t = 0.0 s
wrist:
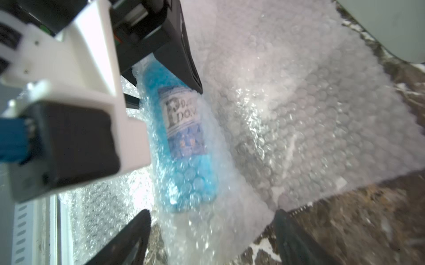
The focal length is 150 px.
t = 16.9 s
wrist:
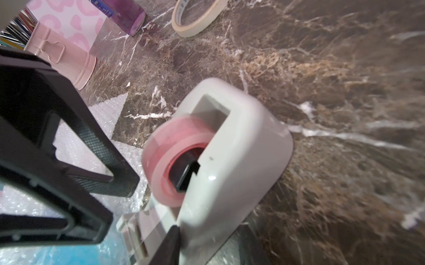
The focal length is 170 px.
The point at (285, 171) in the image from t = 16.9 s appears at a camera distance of 10.6cm.
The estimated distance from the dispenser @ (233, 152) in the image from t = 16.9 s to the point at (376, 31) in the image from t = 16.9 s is 10.9cm.
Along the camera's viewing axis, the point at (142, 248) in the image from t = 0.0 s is 8.6cm out.
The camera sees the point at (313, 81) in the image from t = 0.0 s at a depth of 16.5cm.
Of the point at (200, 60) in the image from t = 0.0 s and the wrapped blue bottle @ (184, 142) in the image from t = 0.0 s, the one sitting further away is the point at (200, 60) in the image from t = 0.0 s.
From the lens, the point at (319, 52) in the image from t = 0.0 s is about 17.0cm away.
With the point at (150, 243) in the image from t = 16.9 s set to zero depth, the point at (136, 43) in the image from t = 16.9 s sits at 20.9cm.
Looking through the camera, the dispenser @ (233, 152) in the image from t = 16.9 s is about 7.5cm away.
